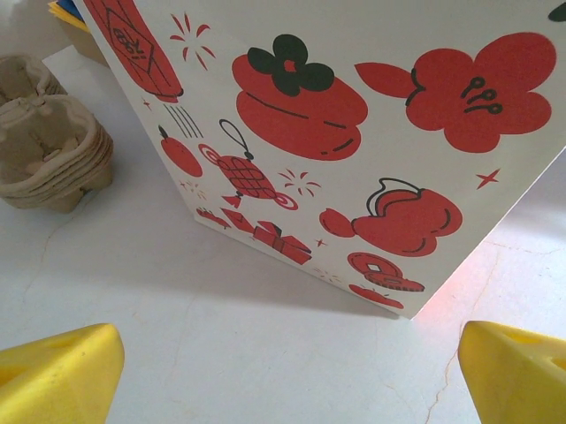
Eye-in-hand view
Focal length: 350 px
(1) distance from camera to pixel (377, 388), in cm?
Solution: 24.6
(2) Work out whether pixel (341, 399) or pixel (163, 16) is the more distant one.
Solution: pixel (341, 399)
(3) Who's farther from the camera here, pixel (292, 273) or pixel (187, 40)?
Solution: pixel (292, 273)
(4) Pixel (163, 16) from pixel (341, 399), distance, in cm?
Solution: 25.2
